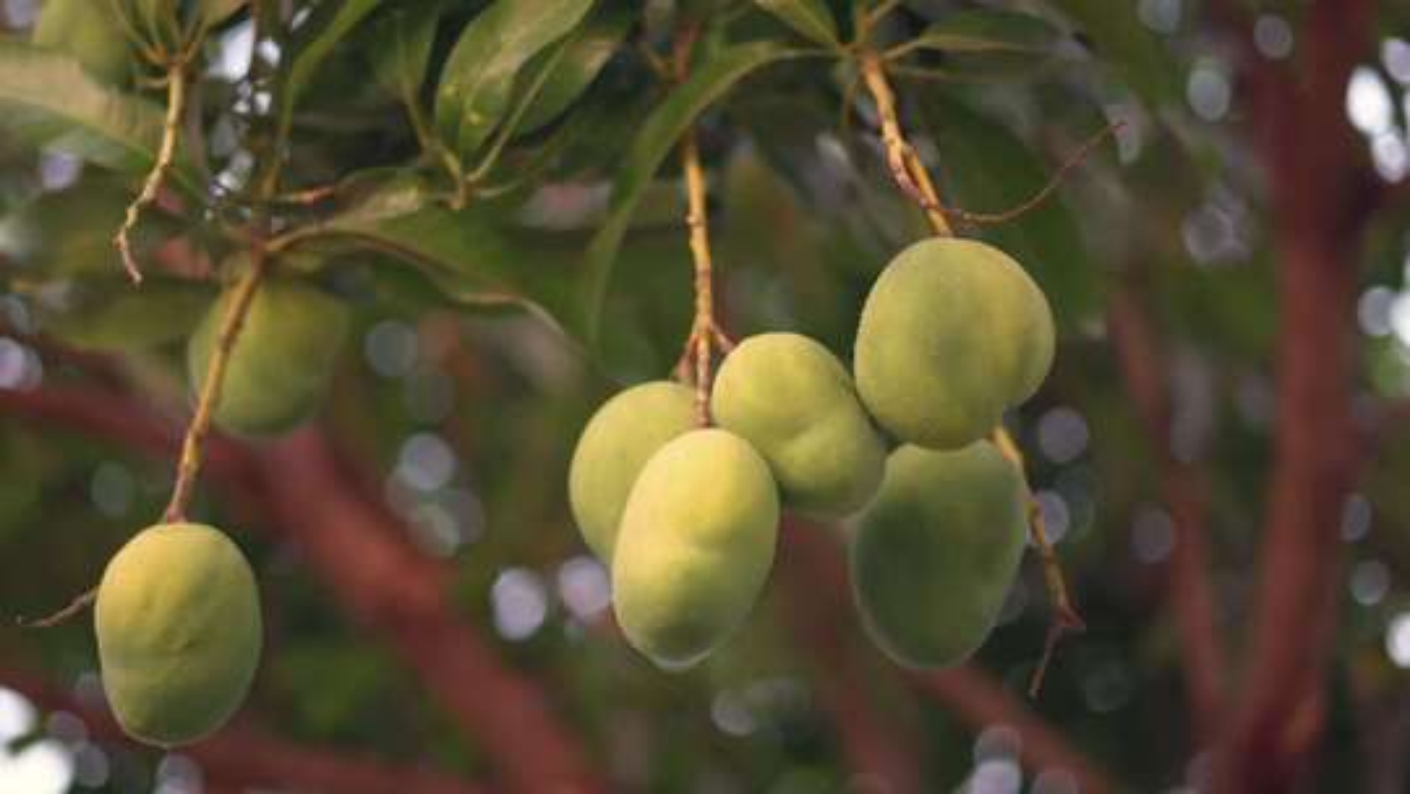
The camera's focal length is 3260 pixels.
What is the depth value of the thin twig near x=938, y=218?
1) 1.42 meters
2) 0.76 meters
1

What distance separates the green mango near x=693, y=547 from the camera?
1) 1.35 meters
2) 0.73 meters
1

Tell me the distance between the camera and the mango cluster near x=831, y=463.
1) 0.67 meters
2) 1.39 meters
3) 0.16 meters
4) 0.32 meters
2

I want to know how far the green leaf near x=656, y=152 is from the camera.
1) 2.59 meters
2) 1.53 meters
2

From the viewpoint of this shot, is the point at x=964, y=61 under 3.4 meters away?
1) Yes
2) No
1

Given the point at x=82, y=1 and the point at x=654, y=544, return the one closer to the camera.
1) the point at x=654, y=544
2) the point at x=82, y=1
1

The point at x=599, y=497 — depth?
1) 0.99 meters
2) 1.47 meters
2

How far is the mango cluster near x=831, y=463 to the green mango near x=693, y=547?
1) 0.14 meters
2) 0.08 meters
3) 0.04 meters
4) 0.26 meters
2

